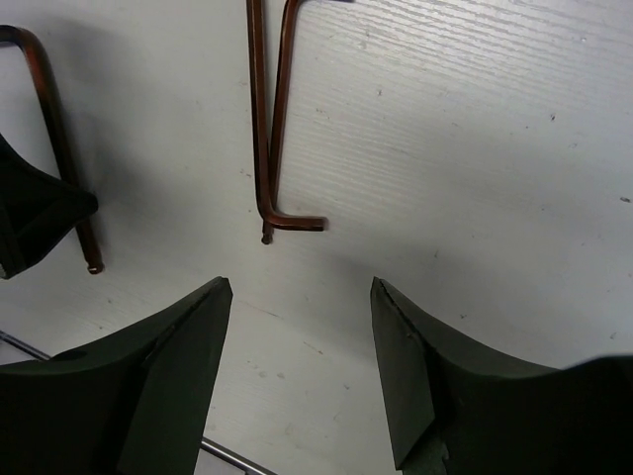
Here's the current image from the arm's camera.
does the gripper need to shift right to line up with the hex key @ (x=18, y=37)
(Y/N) N
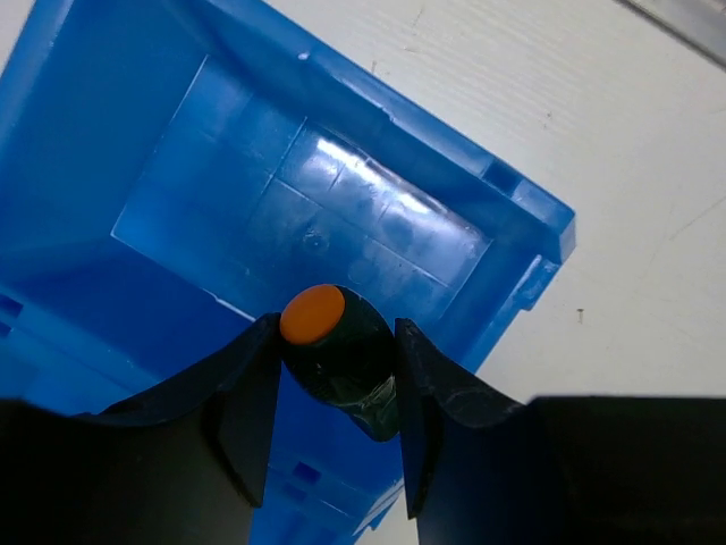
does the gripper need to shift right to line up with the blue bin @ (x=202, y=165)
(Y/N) N
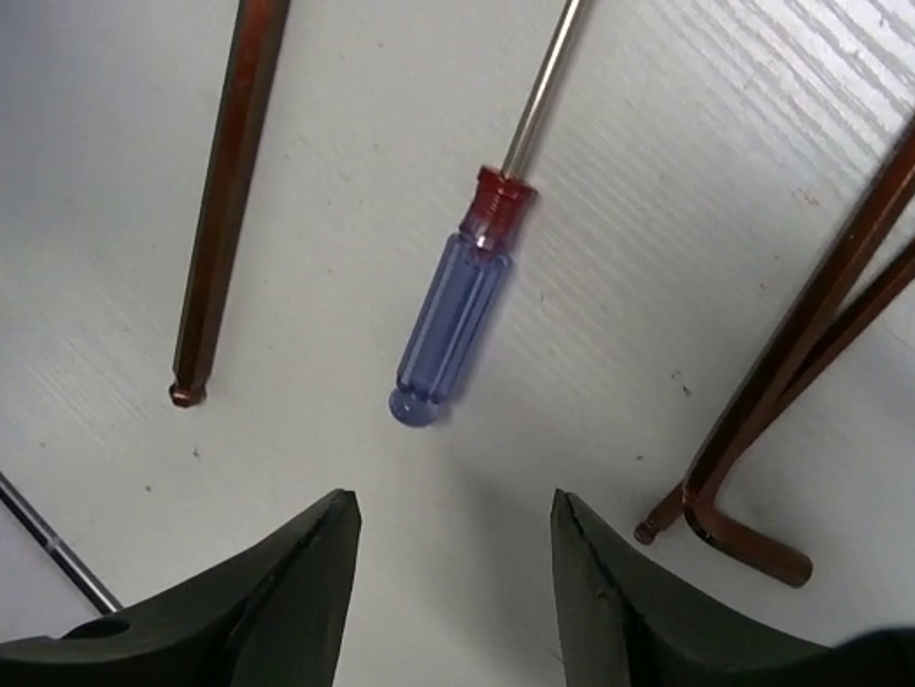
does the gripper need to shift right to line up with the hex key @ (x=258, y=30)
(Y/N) N
